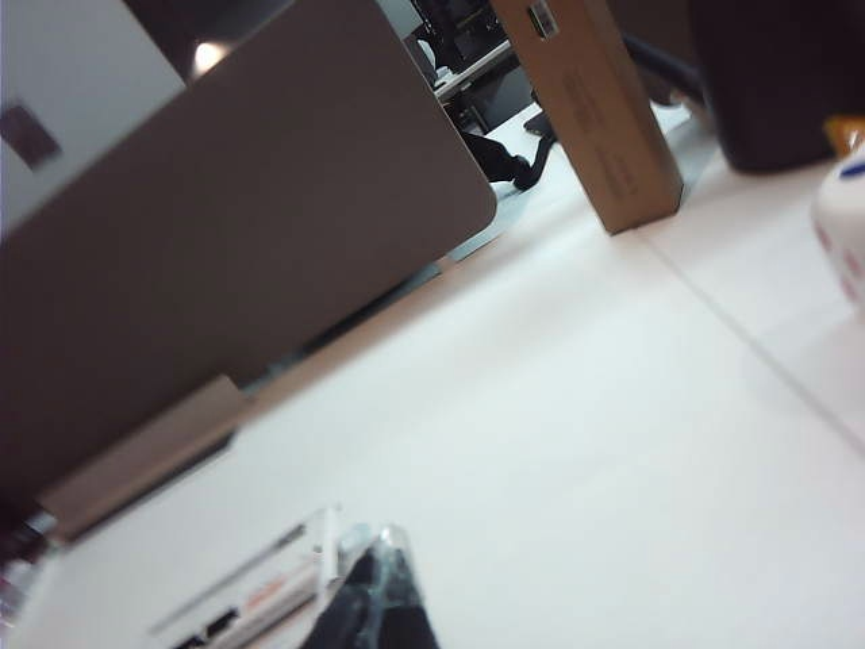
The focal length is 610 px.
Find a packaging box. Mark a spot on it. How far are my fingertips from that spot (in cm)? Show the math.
Where the fingertips would meet: at (382, 562), depth ≈ 9.6 cm
Packaging box: at (569, 46), depth ≈ 49.1 cm
Forward = object depth - fingertip depth = 49.1 - 9.6 = 39.5 cm
Right of the fingertips ≈ 11.2 cm
Down from the fingertips ≈ -25.6 cm
Total distance = sqrt(forward^2 + right^2 + down^2) = sqrt(39.5^2 + 11.2^2 + (-25.6)^2) = 48.4 cm
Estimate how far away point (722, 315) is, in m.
0.39
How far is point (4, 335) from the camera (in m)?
0.79
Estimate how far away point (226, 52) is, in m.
0.65
